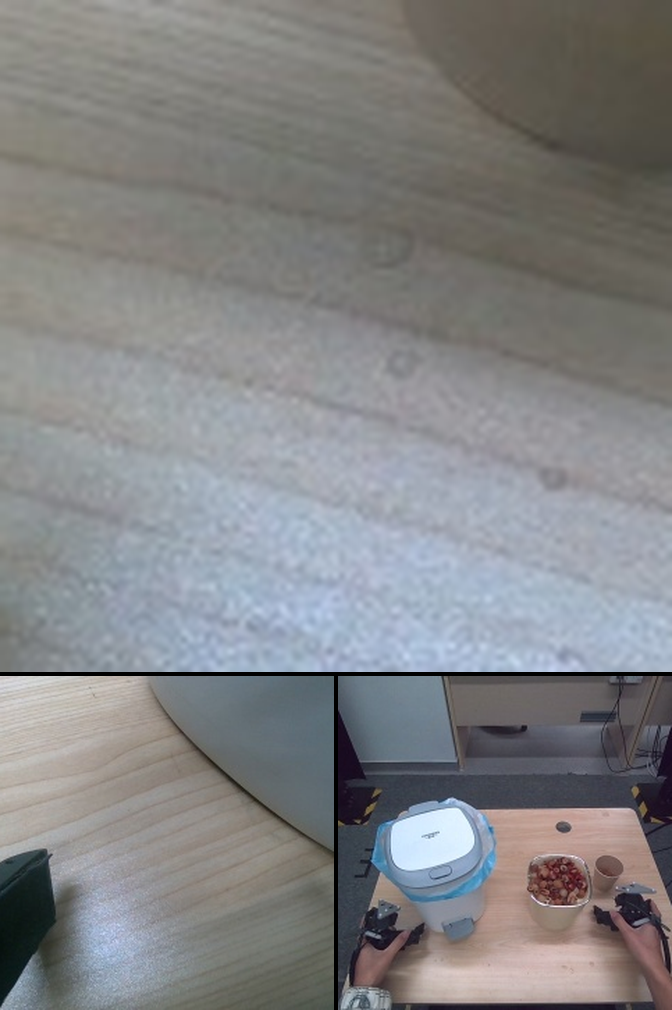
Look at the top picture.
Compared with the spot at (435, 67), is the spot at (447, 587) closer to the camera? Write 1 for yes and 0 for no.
1
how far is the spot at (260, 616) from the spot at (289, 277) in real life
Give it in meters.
0.031
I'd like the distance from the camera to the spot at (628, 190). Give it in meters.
0.117
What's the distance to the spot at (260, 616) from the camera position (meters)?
0.100
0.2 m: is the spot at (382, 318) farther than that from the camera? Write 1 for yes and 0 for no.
0
